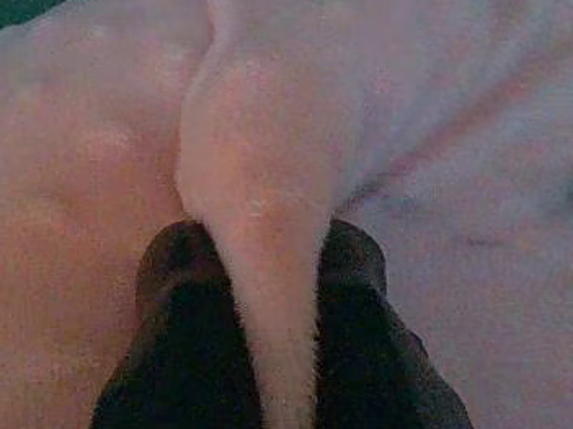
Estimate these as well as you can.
In this image, the depth of the pink fabric @ column 257, row 181 is roughly 7.8cm.
The depth of the spot at pixel column 515, row 53 is 12.7cm.
Comparing the spot at pixel column 373, row 338 with the spot at pixel column 98, row 331, the nearer to the camera is the spot at pixel column 373, row 338.
In this image, the depth of the spot at pixel column 41, row 387 is roughly 8.3cm.
The spot at pixel column 28, row 292 lies at roughly 9.0cm from the camera.
